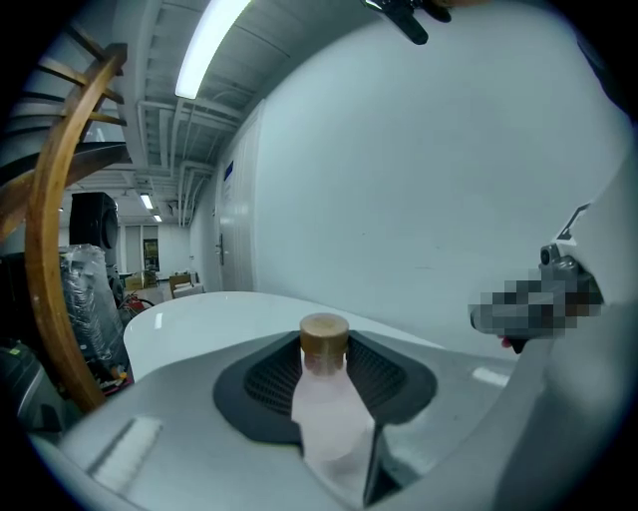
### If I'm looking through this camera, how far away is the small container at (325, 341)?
8.3 centimeters.

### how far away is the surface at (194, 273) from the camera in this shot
324.4 centimeters.

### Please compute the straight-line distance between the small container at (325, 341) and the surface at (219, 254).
171.3 centimeters.

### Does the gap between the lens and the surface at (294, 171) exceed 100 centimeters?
No.

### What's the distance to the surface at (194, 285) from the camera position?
268.0 centimeters.

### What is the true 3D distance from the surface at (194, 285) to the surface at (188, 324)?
333.4 centimeters.

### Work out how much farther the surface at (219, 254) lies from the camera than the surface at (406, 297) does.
107.0 centimeters.

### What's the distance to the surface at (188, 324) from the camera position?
33.9 centimeters.

